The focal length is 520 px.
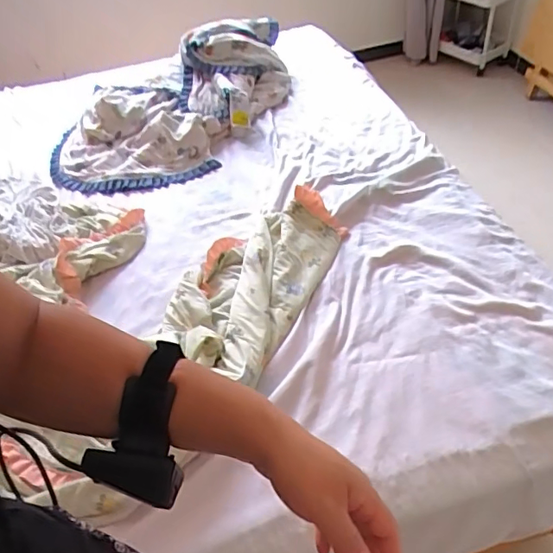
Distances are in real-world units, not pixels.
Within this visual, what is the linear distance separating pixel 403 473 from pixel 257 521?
0.229m

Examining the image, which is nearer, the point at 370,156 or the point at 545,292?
the point at 545,292

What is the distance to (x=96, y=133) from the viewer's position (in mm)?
1429

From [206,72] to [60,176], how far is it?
1.591 feet

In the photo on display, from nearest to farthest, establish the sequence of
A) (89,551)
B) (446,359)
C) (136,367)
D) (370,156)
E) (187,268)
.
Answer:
(136,367), (89,551), (446,359), (187,268), (370,156)

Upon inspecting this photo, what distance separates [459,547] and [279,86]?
124.1 centimetres

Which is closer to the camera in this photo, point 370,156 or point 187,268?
point 187,268

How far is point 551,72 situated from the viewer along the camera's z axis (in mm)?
2378

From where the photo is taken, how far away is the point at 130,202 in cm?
132.9

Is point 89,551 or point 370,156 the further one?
point 370,156

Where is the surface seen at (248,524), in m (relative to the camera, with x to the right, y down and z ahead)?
(-0.040, 0.357, 0.754)

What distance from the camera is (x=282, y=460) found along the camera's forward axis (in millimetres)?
362

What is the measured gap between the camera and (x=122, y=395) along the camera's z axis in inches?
14.78

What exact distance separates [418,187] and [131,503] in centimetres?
91.0

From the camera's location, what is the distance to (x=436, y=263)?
106.4 centimetres

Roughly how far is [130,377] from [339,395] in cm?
56.2

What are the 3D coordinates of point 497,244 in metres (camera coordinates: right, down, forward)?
(0.462, -0.066, 1.095)

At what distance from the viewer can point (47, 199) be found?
129.1 centimetres

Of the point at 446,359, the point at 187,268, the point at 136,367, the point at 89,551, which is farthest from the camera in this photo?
the point at 187,268

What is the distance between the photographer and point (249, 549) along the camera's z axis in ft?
2.434

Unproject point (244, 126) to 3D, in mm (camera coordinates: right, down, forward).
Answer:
(-87, -404, 1412)

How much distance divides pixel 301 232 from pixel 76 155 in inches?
27.56

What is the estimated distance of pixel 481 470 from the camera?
785 millimetres
